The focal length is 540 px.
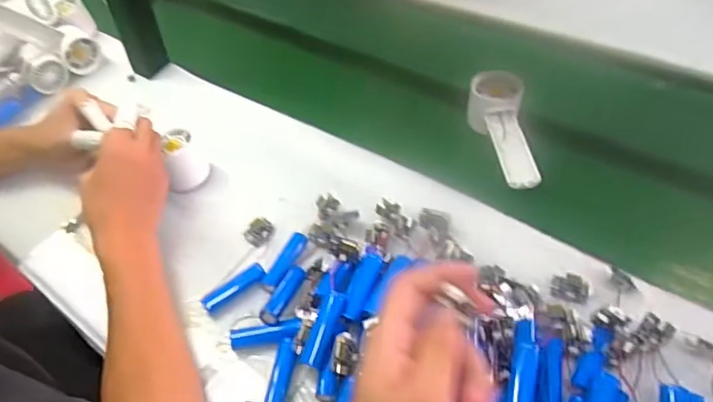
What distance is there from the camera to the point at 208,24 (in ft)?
2.980

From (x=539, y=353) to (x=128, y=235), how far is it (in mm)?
350

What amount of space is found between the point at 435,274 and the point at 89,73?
25.92 inches

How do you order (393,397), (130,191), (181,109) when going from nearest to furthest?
(393,397)
(130,191)
(181,109)

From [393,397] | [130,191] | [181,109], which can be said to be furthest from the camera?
[181,109]

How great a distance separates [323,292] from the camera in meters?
0.477

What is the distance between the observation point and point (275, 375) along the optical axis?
452 millimetres

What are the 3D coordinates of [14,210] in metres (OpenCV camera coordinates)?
(-0.433, 0.012, 0.651)

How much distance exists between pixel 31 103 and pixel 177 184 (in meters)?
0.302

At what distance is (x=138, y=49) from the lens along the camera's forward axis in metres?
0.716

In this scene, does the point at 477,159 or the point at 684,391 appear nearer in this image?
the point at 684,391

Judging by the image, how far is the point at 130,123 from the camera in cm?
50.9

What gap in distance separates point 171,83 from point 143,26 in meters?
0.082

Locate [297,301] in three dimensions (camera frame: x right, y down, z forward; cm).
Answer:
(-5.5, 9.2, 49.5)

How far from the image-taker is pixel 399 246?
1.733ft

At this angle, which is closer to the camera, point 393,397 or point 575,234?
point 393,397

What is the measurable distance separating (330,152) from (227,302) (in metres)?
0.223

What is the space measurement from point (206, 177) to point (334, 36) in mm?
459

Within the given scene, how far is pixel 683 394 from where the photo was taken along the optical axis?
16.29 inches

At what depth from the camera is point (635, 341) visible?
0.444 m

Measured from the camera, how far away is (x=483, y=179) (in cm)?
76.2

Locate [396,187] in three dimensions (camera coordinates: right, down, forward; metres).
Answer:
(0.042, -0.014, 0.593)

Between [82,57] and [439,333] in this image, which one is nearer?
[439,333]
